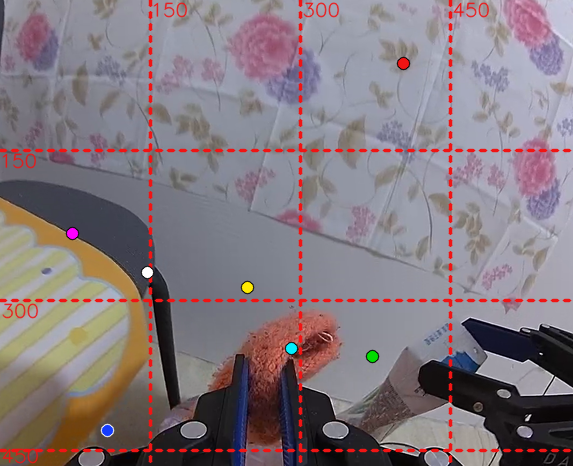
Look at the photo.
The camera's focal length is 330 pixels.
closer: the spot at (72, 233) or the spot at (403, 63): spot at (72, 233)
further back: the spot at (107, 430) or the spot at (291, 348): spot at (107, 430)
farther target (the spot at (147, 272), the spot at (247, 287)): spot at (247, 287)
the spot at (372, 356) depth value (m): 0.671
